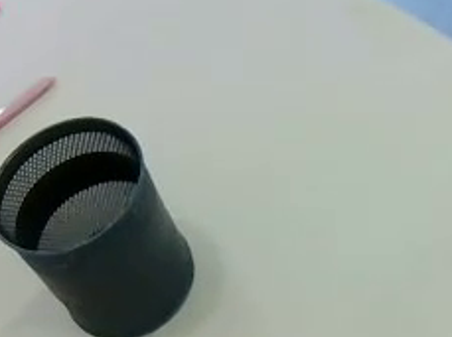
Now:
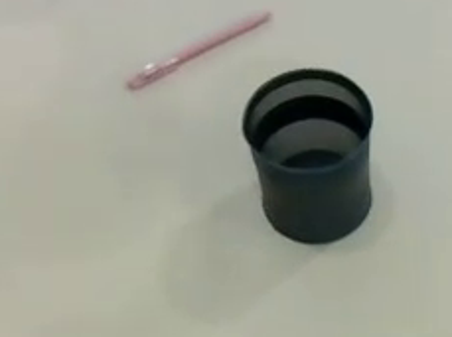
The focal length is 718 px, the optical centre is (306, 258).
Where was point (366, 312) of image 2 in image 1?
out of view
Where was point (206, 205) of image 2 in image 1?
[3, 320]
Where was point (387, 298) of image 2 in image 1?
out of view
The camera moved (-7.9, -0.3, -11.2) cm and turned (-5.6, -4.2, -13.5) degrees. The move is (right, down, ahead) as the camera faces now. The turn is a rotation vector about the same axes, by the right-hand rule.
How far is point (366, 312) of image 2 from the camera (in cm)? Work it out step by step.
In image 1: out of view, so can't triangulate
Estimated depth ≈ 49.2 cm
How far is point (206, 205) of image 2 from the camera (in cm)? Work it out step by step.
In image 1: (3, 320)
Lens distortion: too large to triangulate
Estimated depth ≈ 54.0 cm
